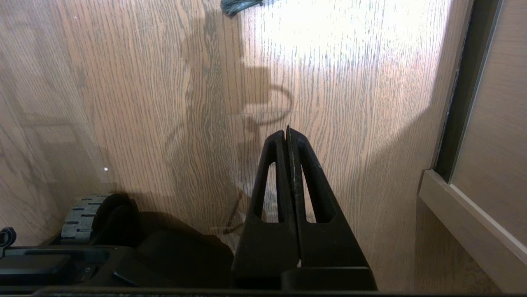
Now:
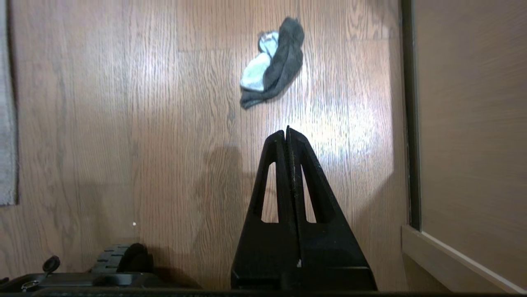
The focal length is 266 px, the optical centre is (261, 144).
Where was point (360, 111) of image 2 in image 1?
[400, 18]
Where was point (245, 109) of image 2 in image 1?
[230, 16]
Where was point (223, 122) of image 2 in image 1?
[199, 36]
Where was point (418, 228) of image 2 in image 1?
[447, 179]
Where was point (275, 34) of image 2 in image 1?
out of view
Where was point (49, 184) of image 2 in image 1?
out of view
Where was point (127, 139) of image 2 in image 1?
[67, 63]
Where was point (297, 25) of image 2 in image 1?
out of view
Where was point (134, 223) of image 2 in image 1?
[105, 168]
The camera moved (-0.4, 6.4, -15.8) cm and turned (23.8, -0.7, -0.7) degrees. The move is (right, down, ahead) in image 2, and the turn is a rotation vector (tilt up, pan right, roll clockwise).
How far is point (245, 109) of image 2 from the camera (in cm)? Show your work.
In image 1: (230, 16)
Lens distortion: small
Corrected for the turn = (230, 16) rotated by (-23.8, 0.7, 0.7) degrees = (237, 135)
Parallax in y = 135 − 109 = 26 px
Pixels from centre = 135 − 144 = -9 px
Depth = (focal length × move down − pixels from centre × move ahead) ÷ parallax = (266 × 6.4 − (-9) × (-15.8)) ÷ 26 = (1702.4 − 142.2) ÷ 26 = 1560.2 ÷ 26 = 60.0 cm
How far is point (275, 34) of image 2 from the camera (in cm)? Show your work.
In image 1: out of view, so can't triangulate
Depth by eye ≈ 59.1 cm
